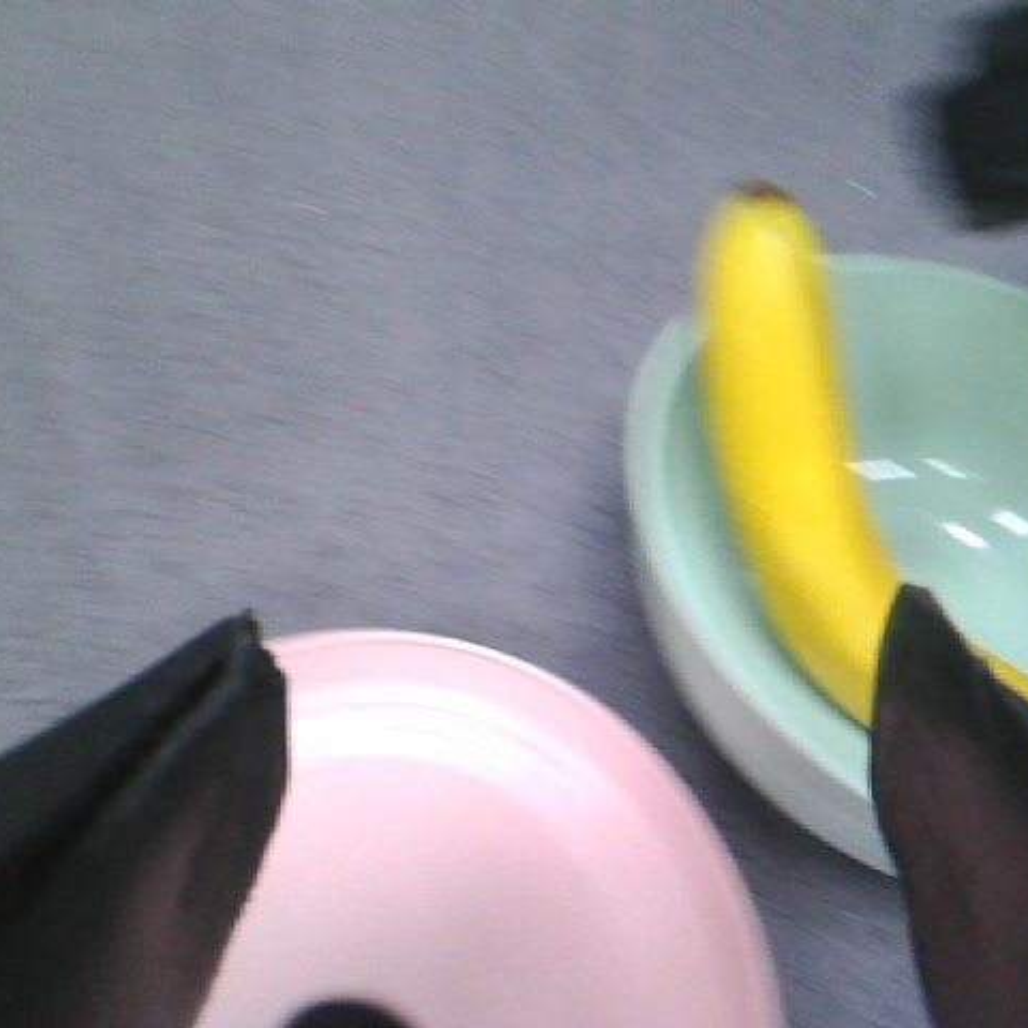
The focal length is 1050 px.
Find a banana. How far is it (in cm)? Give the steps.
Location: (780, 429)
Endpoints: (717, 477), (851, 445)
Size in pixels = sqrt((851 - 717)**2 + (477 - 445)**2) = 138 px
True size ~ 3.9 cm
Distance from the camera = focal length * true size / size in pixels = 1050 * 3.9 / 138 = 29.7 cm
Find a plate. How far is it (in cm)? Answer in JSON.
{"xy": [489, 857], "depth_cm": 29.1}
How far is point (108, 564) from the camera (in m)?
0.335
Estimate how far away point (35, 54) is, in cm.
49.3
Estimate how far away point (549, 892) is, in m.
0.288
